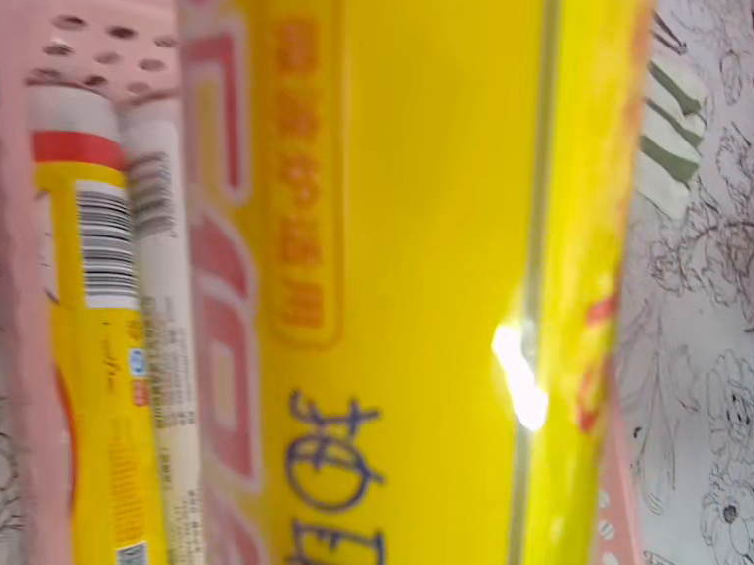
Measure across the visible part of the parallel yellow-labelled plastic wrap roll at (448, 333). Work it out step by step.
Real size ≈ 3.7 cm
Opposite edges: (196, 333), (612, 333)
Size in pixels = 612 - 196 = 416 px
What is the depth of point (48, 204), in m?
0.21
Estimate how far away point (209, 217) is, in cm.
5.6
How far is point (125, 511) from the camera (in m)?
0.21
